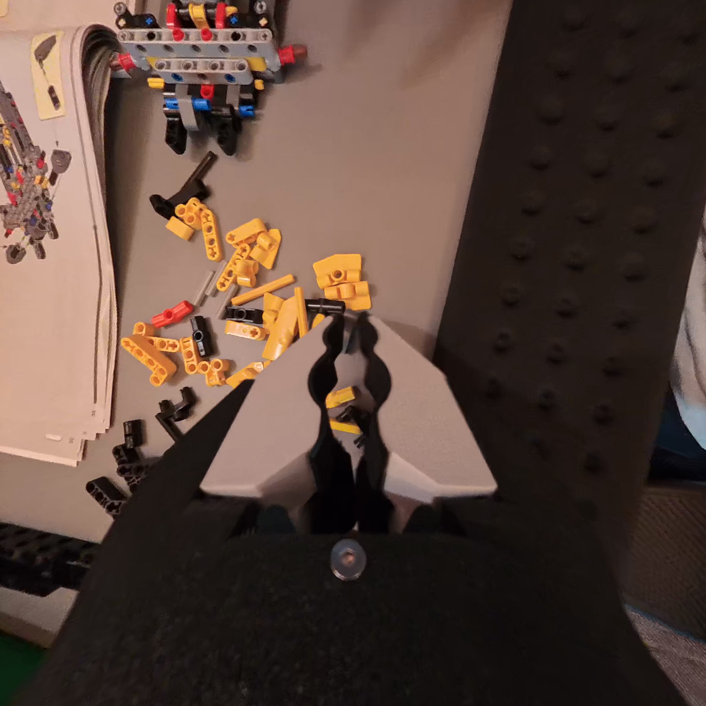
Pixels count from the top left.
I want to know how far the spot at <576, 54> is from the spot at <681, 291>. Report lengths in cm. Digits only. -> 11.7
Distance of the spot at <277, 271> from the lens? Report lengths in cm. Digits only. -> 17.5
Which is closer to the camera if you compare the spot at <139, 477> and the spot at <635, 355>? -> spot at <635, 355>
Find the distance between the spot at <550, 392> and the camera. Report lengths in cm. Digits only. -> 13.2
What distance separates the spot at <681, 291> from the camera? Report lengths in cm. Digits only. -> 12.6
